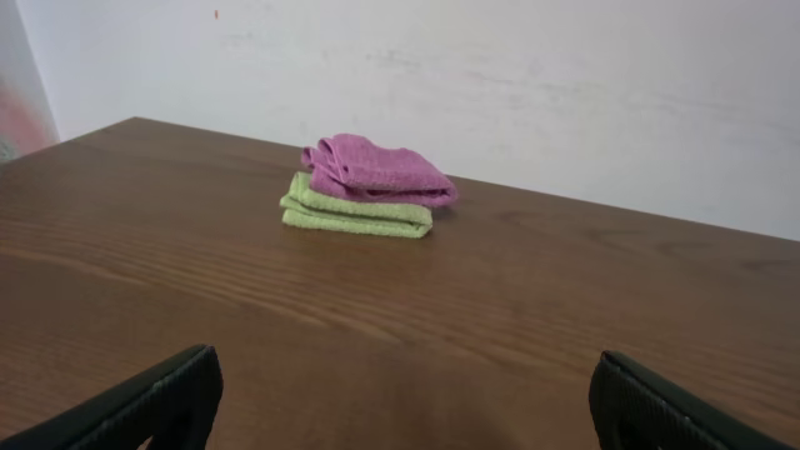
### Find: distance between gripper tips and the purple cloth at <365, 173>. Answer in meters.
Around 0.334 metres to the purple cloth at <365, 173>.

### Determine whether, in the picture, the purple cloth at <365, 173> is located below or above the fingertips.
In the picture, the purple cloth at <365, 173> is above the fingertips.

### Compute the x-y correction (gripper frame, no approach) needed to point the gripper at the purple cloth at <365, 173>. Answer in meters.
Move 0.038 metres to the left and 0.063 metres down.

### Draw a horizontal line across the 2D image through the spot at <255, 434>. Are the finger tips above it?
Yes.

